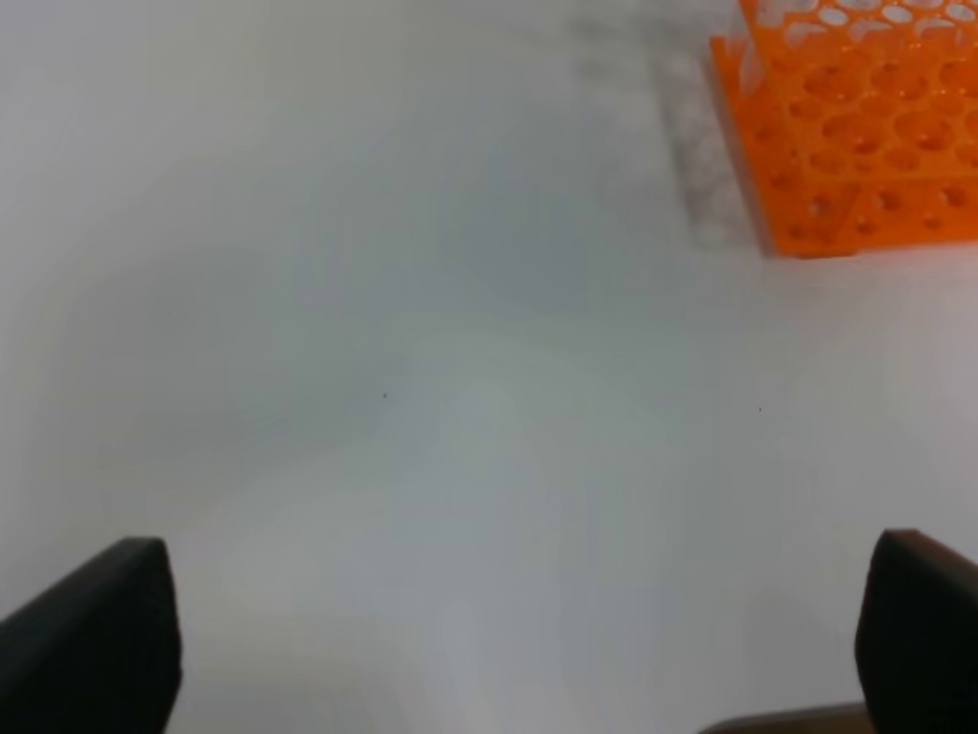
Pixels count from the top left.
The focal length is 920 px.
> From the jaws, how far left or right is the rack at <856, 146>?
Right: 7.2 inches
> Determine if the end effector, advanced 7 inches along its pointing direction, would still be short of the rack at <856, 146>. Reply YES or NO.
YES
